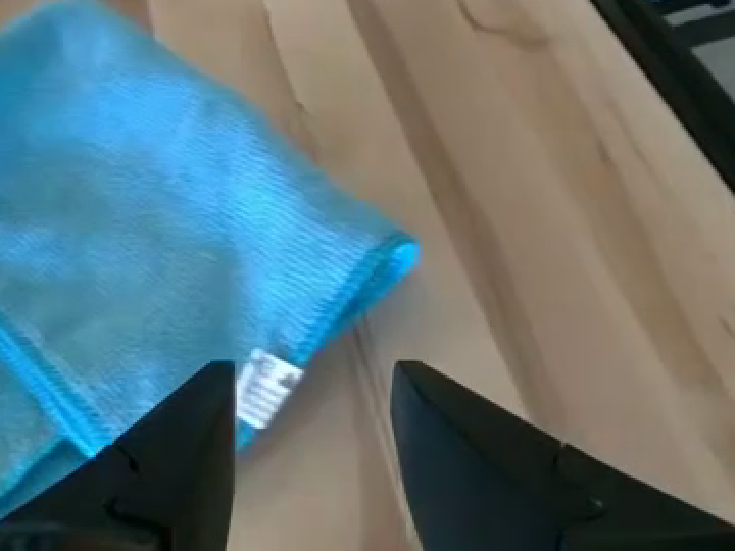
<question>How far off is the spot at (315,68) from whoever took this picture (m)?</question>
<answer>Roughly 0.278m</answer>
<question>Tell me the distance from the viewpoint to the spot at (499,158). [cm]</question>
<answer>Roughly 25.1cm</answer>
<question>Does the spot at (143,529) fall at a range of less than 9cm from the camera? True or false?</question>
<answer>True</answer>
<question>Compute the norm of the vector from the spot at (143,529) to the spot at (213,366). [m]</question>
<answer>Roughly 0.046m</answer>
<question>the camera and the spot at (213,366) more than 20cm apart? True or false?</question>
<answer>False</answer>
